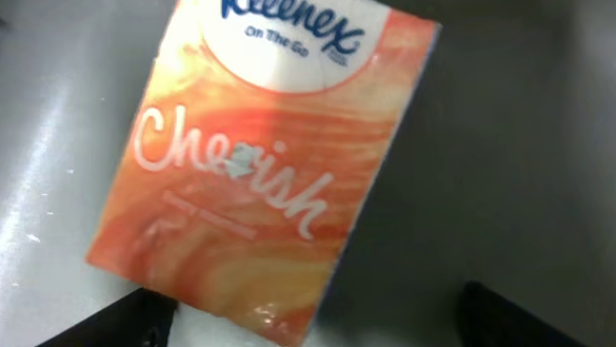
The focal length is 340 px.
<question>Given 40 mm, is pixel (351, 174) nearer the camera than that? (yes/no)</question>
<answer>no</answer>
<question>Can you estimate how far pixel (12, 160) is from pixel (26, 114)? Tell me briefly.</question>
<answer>Best guess: 13 mm.</answer>
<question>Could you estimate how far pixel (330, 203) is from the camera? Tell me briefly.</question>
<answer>68 mm or so.</answer>
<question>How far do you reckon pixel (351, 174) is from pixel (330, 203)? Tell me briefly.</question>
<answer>~7 mm</answer>
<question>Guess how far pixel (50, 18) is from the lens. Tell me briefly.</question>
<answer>About 89 mm.</answer>
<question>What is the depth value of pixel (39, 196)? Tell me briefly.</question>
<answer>Depth: 95 mm.</answer>
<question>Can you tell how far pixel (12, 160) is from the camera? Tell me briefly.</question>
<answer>Pixel (12, 160) sits about 93 mm away.</answer>
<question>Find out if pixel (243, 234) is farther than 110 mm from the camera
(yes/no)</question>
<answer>no</answer>
